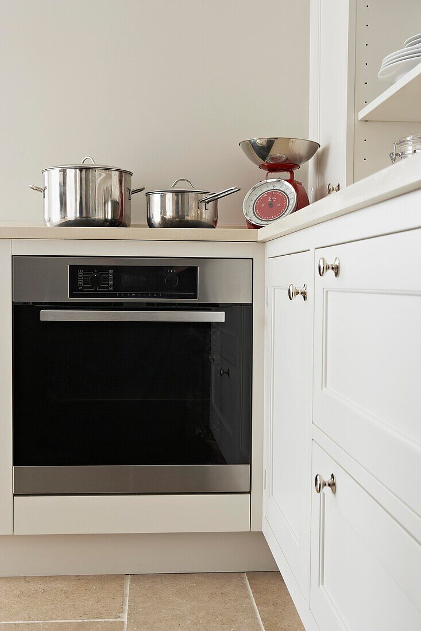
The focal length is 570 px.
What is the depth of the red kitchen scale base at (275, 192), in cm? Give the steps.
Edges: (242, 202), (309, 202)
Actual span ≈ 22.7 cm
Apparent span = 309 - 242 = 67 px
Depth = focal length · actual span / apparent span = 570 · 22.7 / 67 = 193.1 cm
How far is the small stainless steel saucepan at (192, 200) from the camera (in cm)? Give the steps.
Edges: (146, 192), (238, 192)
Actual span ≈ 28.7 cm
Apparent span = 238 - 146 = 92 px
Depth = focal length · actual span / apparent span = 570 · 28.7 / 92 = 177.8 cm
